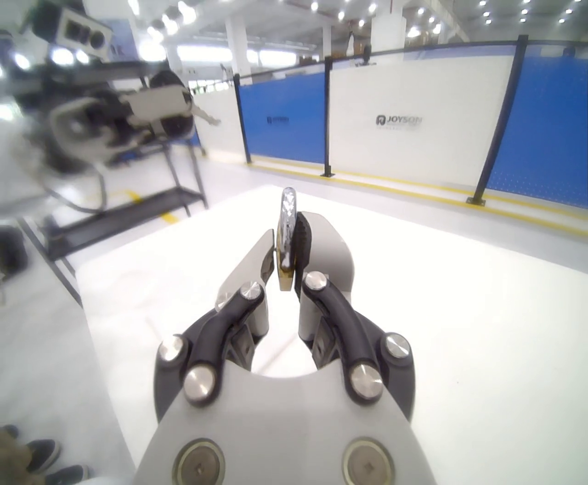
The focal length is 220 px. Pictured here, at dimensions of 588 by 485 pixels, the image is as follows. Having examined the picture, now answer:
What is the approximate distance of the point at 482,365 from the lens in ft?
0.771

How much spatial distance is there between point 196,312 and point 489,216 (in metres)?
1.987

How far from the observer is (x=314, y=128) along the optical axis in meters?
2.480

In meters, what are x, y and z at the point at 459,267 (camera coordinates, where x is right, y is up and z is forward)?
(0.293, -0.063, 0.366)

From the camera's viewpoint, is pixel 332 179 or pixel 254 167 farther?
pixel 254 167

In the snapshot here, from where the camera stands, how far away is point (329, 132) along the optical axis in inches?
94.51

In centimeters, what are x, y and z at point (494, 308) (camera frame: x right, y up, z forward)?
(29.1, -11.1, 29.2)

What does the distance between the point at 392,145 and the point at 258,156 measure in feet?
6.000

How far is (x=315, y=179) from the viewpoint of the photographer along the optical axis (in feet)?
8.141

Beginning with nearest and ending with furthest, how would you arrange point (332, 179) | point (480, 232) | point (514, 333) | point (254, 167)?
point (514, 333)
point (480, 232)
point (332, 179)
point (254, 167)

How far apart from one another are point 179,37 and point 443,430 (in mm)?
6246

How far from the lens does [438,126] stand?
5.619ft

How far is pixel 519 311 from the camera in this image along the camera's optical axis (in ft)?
0.924

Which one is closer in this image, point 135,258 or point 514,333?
point 514,333

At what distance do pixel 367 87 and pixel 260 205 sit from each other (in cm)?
194.0

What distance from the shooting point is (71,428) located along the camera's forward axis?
0.643 meters

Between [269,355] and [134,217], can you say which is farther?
[134,217]

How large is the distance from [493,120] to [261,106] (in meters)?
2.314

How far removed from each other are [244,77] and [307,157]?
4.064ft

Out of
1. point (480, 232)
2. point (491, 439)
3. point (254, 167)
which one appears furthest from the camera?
point (254, 167)

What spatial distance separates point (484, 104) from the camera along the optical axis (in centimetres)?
145.6

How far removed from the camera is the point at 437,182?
74.95 inches

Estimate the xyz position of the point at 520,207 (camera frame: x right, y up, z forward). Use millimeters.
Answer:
(1731, 166, 1527)
